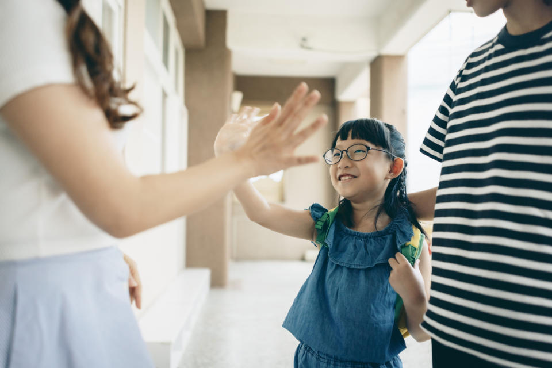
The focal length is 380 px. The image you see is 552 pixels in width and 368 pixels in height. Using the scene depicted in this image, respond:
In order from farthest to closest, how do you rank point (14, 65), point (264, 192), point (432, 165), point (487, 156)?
point (264, 192), point (432, 165), point (487, 156), point (14, 65)

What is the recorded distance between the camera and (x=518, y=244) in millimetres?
656

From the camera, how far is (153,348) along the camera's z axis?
2121mm

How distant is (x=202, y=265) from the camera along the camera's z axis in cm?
462

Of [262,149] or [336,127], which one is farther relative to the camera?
[336,127]

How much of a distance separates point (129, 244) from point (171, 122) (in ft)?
6.12

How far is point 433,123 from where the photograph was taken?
976 millimetres

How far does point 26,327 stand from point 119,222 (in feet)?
0.70

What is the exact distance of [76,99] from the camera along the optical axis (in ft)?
1.70

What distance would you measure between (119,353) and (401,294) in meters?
0.66

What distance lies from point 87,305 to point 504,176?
75 cm

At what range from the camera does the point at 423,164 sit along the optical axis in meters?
5.98

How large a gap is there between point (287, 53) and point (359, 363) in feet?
14.5

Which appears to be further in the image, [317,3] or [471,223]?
[317,3]

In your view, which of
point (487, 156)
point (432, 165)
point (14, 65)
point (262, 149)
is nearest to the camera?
point (14, 65)

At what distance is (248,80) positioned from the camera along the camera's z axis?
22.4 ft

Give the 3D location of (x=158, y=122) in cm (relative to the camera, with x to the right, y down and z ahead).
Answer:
(-105, -55, 337)

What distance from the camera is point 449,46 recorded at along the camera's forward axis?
16.7ft

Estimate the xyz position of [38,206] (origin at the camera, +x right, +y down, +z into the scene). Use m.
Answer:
(-0.34, 0.03, 0.54)

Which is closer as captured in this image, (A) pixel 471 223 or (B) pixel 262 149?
(B) pixel 262 149

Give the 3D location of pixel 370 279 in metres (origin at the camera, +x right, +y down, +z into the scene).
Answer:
(0.26, 0.26, 1.03)

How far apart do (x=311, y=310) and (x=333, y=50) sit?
431 cm

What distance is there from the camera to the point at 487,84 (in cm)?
77
